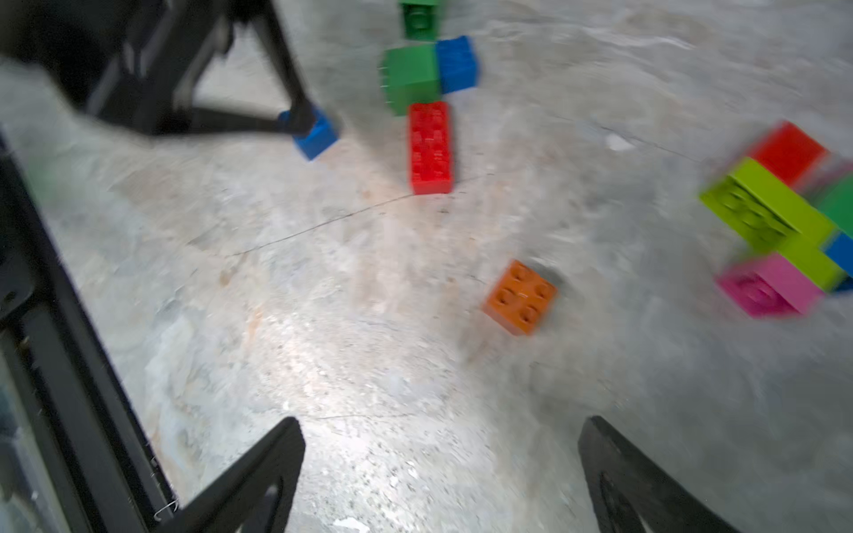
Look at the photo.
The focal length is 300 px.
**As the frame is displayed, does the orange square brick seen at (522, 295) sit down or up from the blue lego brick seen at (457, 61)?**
Down

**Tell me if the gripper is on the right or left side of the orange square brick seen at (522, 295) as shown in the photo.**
Left

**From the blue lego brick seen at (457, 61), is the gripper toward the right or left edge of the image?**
Left

